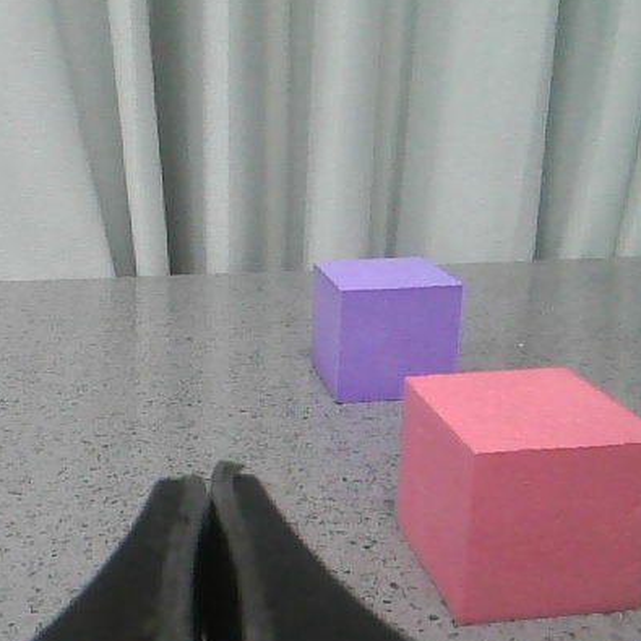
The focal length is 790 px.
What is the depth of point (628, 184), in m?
0.665
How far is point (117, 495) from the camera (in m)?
0.323
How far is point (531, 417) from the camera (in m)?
0.246
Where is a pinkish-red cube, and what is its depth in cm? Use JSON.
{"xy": [533, 481], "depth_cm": 23.1}
